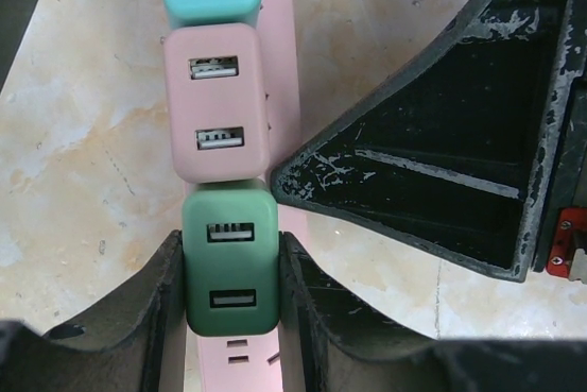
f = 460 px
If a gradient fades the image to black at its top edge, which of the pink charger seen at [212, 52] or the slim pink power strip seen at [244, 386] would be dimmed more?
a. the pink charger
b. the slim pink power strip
a
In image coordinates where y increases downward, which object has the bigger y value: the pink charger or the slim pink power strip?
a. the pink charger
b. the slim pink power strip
b
